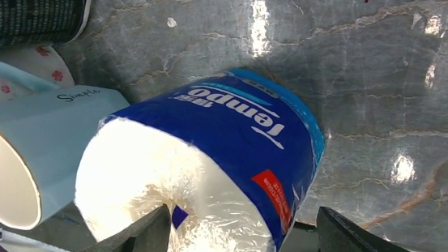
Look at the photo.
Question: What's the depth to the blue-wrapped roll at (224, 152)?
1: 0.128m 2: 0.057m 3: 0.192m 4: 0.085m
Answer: 1

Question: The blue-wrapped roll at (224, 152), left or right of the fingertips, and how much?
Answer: 0.007m to the left

